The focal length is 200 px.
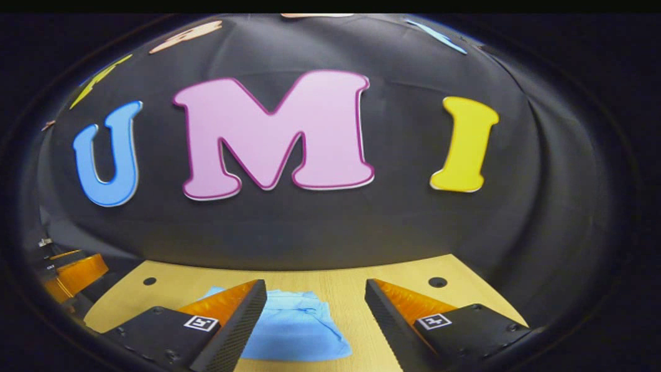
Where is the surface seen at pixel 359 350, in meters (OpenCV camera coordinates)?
(0.063, 0.337, 0.241)

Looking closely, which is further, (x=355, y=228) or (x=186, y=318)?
(x=355, y=228)

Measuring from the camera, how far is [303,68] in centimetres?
29.8

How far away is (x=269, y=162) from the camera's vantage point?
0.351m

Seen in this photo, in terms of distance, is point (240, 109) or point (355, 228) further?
point (355, 228)

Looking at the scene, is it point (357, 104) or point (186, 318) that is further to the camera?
point (357, 104)

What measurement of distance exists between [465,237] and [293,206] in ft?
1.734

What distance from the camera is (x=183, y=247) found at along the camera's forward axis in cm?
40.4

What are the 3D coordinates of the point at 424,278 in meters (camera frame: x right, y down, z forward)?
(0.273, 0.285, 0.459)

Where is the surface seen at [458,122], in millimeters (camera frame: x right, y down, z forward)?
(295, -171, 367)

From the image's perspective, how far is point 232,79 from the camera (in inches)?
11.22

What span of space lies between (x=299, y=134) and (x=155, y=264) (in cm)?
72.2

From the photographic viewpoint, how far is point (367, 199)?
404 millimetres

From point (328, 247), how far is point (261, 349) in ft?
0.988

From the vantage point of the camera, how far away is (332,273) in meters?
0.517

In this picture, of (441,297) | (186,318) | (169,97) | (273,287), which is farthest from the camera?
(273,287)

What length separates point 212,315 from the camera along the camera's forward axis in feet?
0.222

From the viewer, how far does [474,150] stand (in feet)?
1.288

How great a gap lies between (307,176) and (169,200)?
1.085 ft

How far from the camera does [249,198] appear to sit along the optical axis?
0.372 metres

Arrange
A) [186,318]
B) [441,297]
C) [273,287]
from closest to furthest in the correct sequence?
[186,318] < [441,297] < [273,287]

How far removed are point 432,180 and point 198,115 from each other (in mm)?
509

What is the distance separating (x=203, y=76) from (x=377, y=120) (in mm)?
354
